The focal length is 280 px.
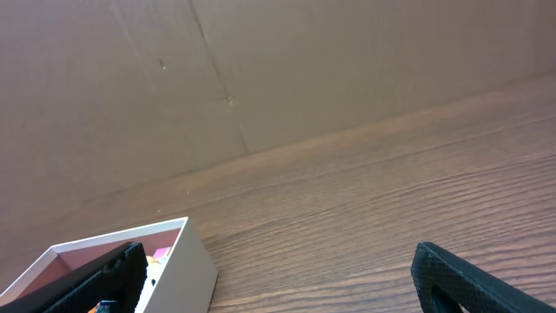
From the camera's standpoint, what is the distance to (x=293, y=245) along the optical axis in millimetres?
354

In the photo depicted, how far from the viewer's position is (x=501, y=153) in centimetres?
38.9

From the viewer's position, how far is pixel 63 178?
0.671 m

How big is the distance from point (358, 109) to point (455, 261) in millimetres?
558

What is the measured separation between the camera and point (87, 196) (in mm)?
694

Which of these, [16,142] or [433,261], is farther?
[16,142]

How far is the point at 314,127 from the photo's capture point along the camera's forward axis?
62.1 cm

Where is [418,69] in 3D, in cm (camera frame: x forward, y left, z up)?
(56.8, -29.0, 17.3)

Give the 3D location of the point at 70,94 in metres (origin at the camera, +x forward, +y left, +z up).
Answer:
(0.580, 0.425, 0.127)

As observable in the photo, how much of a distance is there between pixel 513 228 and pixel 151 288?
1.170ft

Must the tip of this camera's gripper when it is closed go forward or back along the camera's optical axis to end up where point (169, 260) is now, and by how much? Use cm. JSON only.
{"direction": "forward", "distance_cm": 16.3}

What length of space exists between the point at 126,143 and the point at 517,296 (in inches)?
27.29

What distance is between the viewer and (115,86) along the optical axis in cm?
57.5

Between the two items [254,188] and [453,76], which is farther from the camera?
[453,76]

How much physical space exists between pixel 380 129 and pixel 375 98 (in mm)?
74

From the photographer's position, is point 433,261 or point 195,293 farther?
point 195,293

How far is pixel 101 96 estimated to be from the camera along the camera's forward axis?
0.584m

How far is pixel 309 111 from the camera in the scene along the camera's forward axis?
60.5 centimetres

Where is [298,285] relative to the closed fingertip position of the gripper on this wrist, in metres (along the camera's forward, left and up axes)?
(0.205, -0.025, -0.104)

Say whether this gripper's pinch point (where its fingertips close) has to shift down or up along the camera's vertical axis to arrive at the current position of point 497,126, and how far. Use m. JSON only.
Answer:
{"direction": "up", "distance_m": 0.081}

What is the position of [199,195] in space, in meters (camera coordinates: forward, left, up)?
(0.547, 0.148, -0.077)

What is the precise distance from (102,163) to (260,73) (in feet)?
1.394

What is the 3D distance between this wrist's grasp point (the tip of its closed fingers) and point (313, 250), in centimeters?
25.9

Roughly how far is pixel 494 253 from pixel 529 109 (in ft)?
1.112

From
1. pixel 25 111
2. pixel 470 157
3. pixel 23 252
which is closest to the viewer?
pixel 470 157

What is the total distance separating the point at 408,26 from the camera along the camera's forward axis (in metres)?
0.534

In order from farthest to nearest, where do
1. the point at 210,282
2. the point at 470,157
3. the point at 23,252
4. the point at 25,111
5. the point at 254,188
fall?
1. the point at 25,111
2. the point at 23,252
3. the point at 254,188
4. the point at 470,157
5. the point at 210,282
